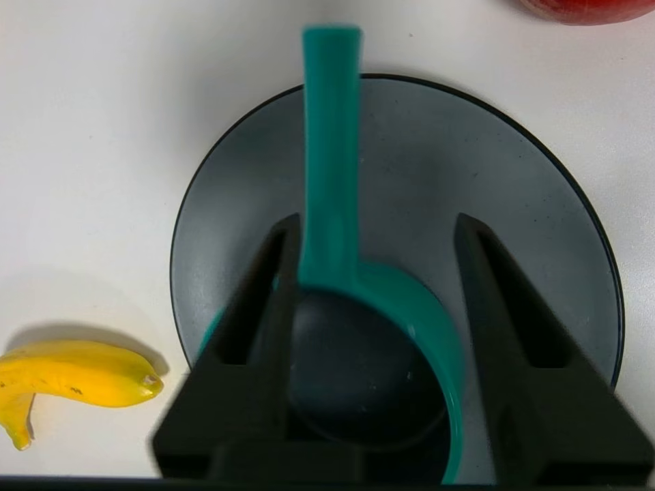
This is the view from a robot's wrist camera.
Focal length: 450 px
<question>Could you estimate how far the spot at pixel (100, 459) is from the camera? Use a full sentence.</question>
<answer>In this image, the depth of the spot at pixel (100, 459) is roughly 13.2 in.</answer>
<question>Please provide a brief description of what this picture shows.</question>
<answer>The picture shows a view from above of a white surface bearing a round grey object with a dark rim, a teal object with a long handle, a yellow banana and part of a red item, with dark gripper fingers in the foreground.</answer>
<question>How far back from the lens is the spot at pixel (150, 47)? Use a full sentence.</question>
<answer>Measured from the camera, the spot at pixel (150, 47) is 10.9 in away.</answer>
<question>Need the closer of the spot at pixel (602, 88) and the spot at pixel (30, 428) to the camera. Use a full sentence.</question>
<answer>Of the spot at pixel (602, 88) and the spot at pixel (30, 428), nearest the camera position is the spot at pixel (602, 88).</answer>
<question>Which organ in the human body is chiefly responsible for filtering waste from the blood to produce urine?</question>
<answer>The kidneys filter waste from the blood to produce urine.</answer>
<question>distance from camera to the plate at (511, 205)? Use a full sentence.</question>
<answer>Measured from the camera, the plate at (511, 205) is 7.7 in away.</answer>
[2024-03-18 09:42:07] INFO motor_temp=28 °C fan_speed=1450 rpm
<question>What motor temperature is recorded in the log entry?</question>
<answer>28 °C</answer>
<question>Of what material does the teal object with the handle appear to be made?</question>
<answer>It appears to be made of plastic.</answer>
